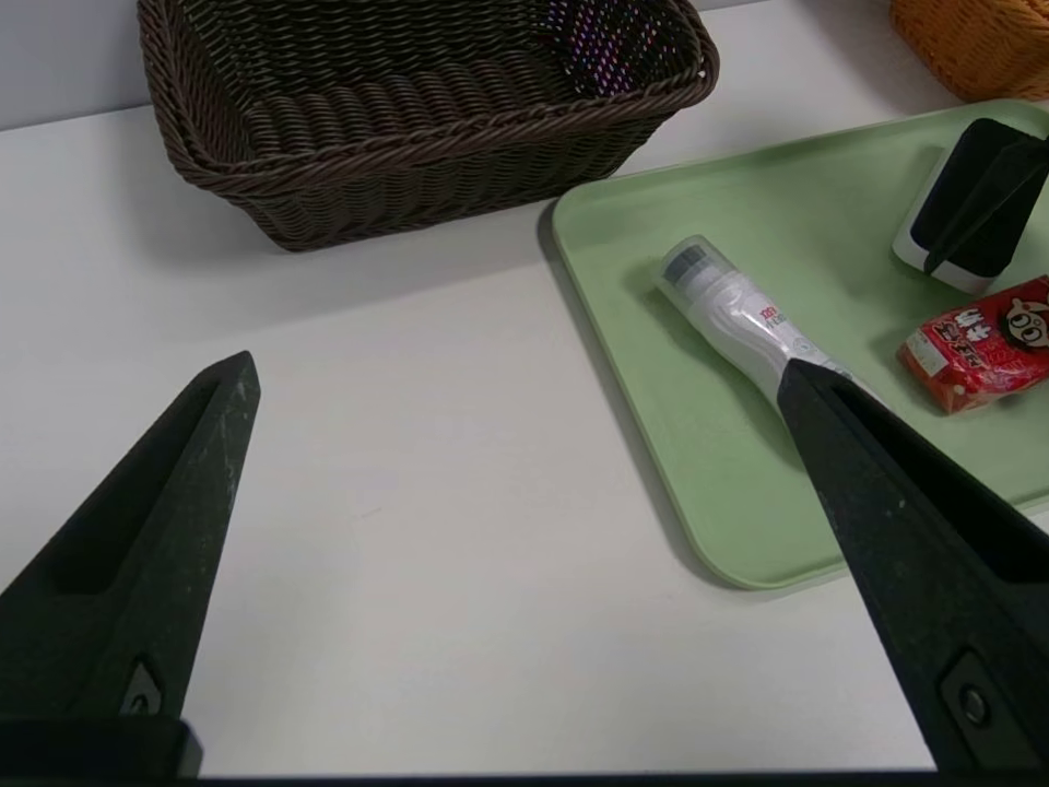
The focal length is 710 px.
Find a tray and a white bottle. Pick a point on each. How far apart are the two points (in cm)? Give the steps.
Tray: at (800, 203), depth ≈ 46.2 cm
White bottle: at (727, 307), depth ≈ 37.9 cm
Difference in the image plane ≈ 11.3 cm
Depth difference = 46.2 − 37.9 = 8.3 cm
Distance = √(difference in the image plane² + depth difference²) = √(11.3² + 8.3²) = 14.0 cm
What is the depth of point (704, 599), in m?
0.342
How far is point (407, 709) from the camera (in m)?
0.316
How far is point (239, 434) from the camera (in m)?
0.113
